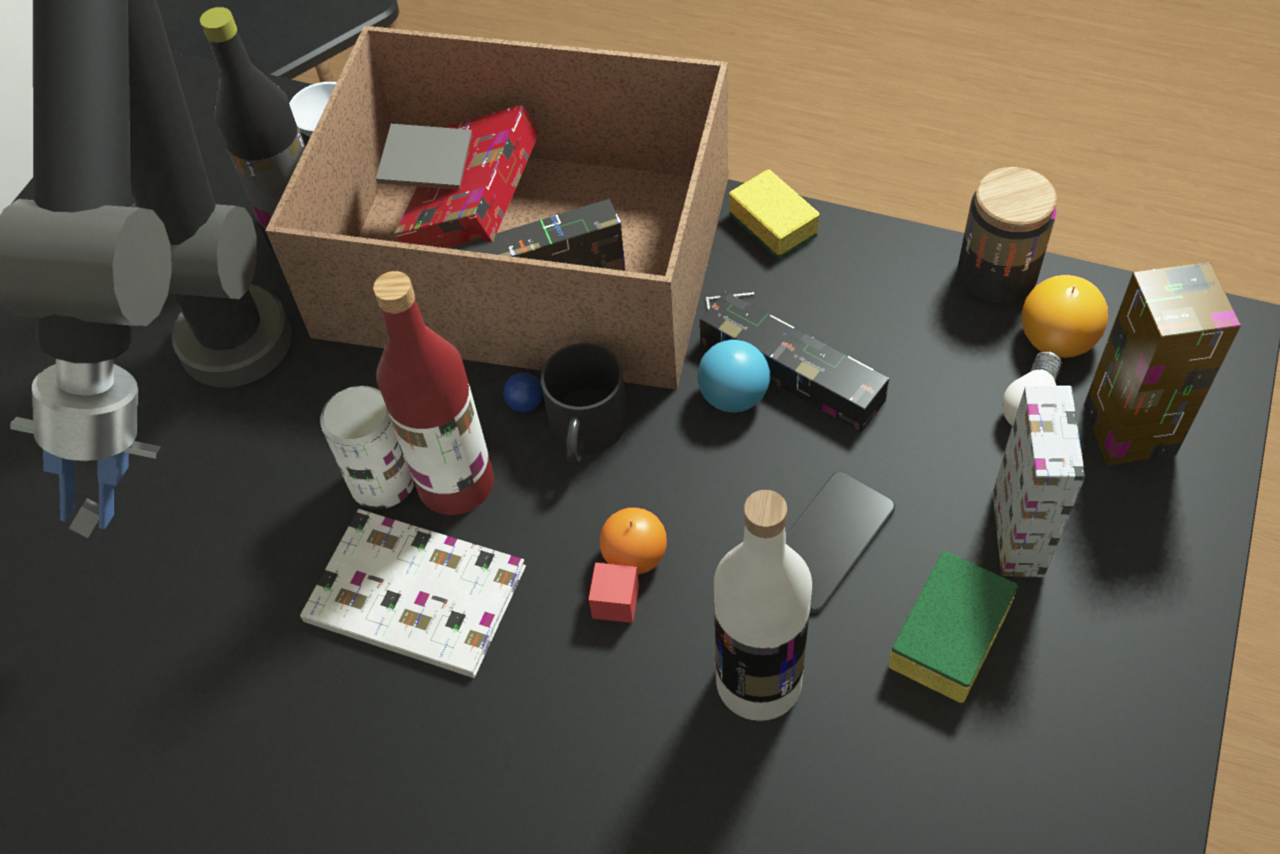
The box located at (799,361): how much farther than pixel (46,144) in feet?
1.1

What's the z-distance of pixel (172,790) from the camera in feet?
3.9

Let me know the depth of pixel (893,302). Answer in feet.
4.7

